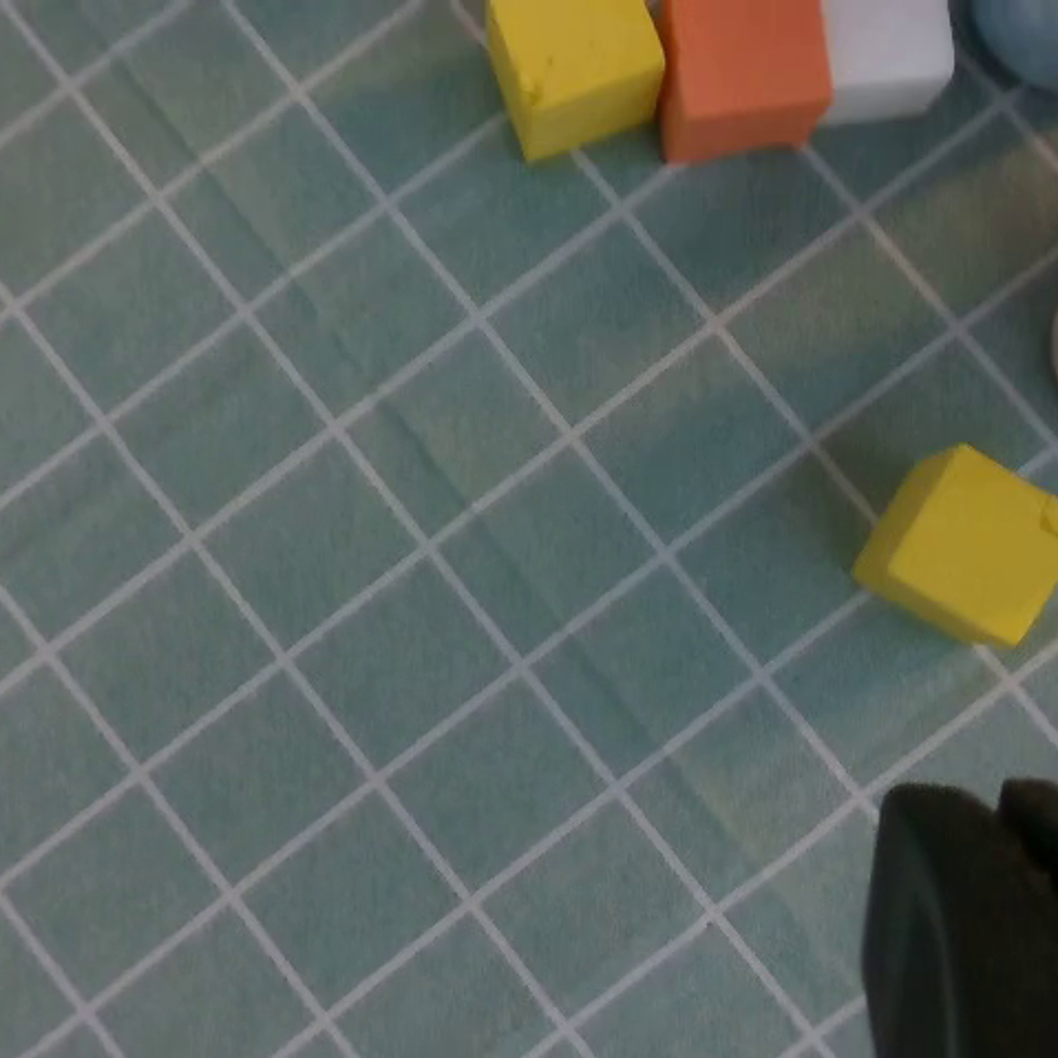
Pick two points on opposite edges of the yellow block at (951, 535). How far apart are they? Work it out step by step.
True size ≈ 4.8 cm
Opposite edges: (890, 499), (1052, 594)
Apparent size = √((1052 − 890)² + (594 − 499)²) = 188 px
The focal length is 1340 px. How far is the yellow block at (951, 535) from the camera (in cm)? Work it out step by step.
Depth = focal length × true size ÷ apparent size = 1340 × 4.8 ÷ 188 = 34.2 cm
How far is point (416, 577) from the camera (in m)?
0.379
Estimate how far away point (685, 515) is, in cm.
37.7
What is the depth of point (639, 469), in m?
0.379
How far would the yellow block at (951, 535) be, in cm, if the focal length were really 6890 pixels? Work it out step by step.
Depth = focal length × true size ÷ apparent size = 6890 × 4.8 ÷ 188 = 175.9 cm
